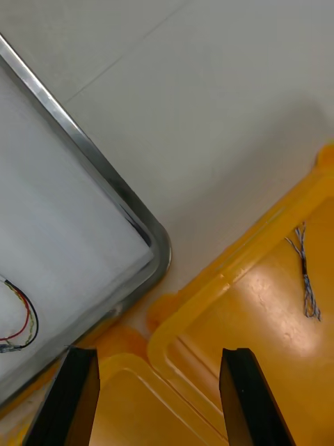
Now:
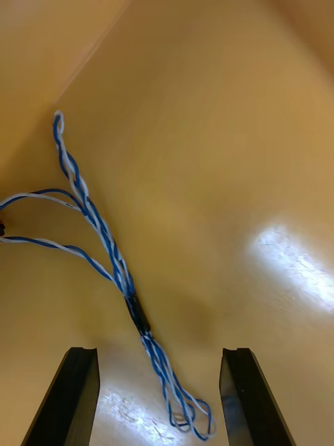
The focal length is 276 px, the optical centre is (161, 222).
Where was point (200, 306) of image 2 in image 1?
[324, 268]
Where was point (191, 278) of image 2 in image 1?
[322, 257]
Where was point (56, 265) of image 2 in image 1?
[281, 246]
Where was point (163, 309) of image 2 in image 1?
[311, 268]
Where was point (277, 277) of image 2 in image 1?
out of view
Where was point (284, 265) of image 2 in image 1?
out of view
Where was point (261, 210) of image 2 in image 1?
out of view
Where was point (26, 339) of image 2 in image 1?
[264, 274]
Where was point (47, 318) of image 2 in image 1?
[273, 266]
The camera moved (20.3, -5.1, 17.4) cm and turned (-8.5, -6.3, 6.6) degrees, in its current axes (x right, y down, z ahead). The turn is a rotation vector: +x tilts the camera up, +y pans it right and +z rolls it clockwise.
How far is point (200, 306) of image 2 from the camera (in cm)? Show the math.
In image 1: (324, 268)
Lens distortion: small
With the camera's turn undone = (324, 268) rotated by (8.5, 6.3, -6.6) degrees = (368, 207)
Disparity in x = 368 − 200 = 168 px
Pixels from centre = 368 − 161 = 207 px
Depth = (focal length × move right − pixels from centre × move ahead) / disparity = (276 × 20.3 − 207 × 17.4) / 168 = (5602.8 − 3601.8) / 168 = 2001 / 168 = 11.9 cm
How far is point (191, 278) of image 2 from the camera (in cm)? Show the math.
In image 1: (322, 257)
Lens distortion: small
With the camera's turn undone = (322, 257) rotated by (8.5, 6.3, -6.6) degrees = (366, 195)
Disparity in x = 366 − 191 = 175 px
Pixels from centre = 366 − 161 = 205 px
Depth = (focal length × move right − pixels from centre × move ahead) / disparity = (276 × 20.3 − 205 × 17.4) / 175 = (5602.8 − 3567) / 175 = 2035.8 / 175 = 11.6 cm
